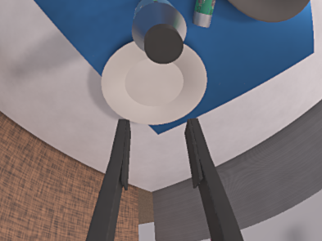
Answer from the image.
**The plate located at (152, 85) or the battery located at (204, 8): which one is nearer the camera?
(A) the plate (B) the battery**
B

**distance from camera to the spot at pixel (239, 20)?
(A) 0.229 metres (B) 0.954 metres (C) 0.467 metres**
A

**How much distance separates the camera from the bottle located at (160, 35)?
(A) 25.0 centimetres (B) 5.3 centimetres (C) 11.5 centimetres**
C

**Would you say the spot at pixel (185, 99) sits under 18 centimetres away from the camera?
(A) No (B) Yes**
A

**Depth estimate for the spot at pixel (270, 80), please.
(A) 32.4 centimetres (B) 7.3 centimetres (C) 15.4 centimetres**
A

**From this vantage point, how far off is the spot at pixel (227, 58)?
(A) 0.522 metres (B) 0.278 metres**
B

